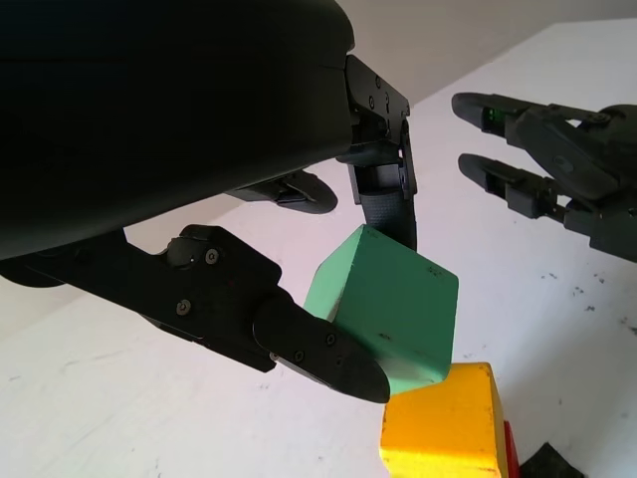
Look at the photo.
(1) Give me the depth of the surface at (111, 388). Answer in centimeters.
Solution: 38.8
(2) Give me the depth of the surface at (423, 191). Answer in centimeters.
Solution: 45.8
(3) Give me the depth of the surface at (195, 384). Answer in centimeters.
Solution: 35.3
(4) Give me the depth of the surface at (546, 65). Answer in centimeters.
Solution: 59.8
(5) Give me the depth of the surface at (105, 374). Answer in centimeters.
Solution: 40.7
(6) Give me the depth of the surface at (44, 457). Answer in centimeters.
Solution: 35.2
